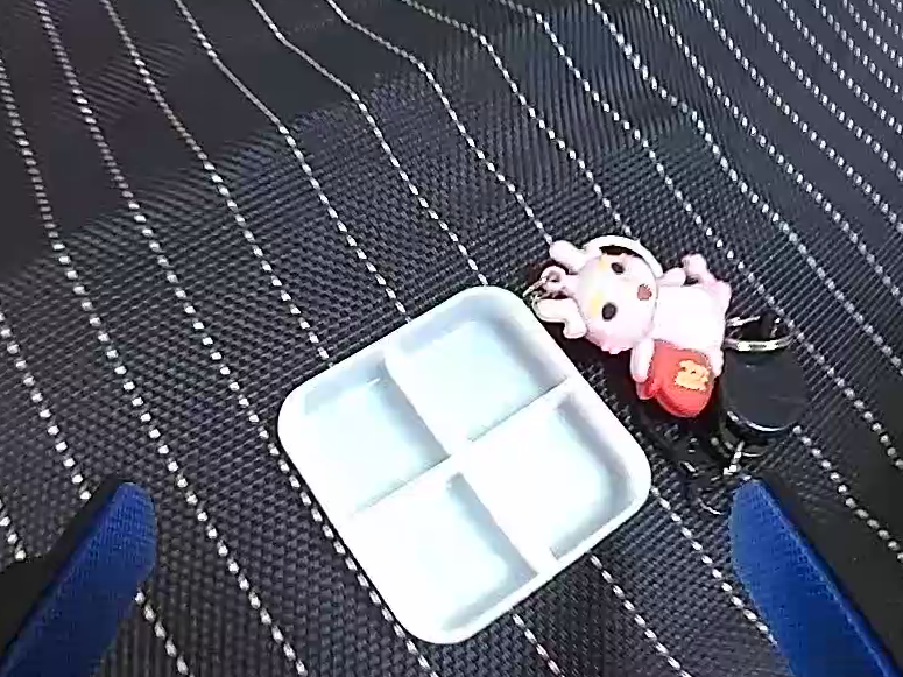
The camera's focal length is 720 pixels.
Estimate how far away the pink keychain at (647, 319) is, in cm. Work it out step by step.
True span ≈ 4.4 cm
Opposite edges: (540, 276), (722, 349)
Span in pixels = √((722 − 540)² + (349 − 276)²) = 196 px
Distance = focal length × true span ÷ span in pixels = 720 × 4.4 ÷ 196 = 16.2 cm
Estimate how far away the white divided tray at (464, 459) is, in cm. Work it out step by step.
True span ≈ 5.7 cm
Opposite edges: (380, 340), (550, 577)
Span in pixels = √((550 − 380)² + (577 − 340)²) = 292 px
Distance = focal length × true span ÷ span in pixels = 720 × 5.7 ÷ 292 = 14.1 cm
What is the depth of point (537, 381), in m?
0.14
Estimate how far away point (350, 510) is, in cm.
12.8
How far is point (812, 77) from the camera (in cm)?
21.6
